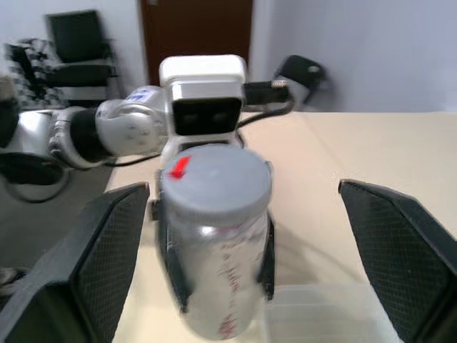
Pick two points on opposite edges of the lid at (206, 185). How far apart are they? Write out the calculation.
Actual size ≈ 4.1 cm
Edge pixels: (161, 185), (271, 185)
Size in pixels = 271 - 161 = 110 px
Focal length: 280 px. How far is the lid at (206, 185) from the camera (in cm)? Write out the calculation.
Distance = focal length * actual size / size in pixels = 280 * 4.1 / 110 = 10.4 cm
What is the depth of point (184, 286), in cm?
12.1
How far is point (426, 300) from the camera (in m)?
0.061
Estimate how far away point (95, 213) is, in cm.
7.2
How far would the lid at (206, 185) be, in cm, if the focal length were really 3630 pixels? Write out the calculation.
Distance = focal length * actual size / size in pixels = 3630 * 4.1 / 110 = 135.3 cm
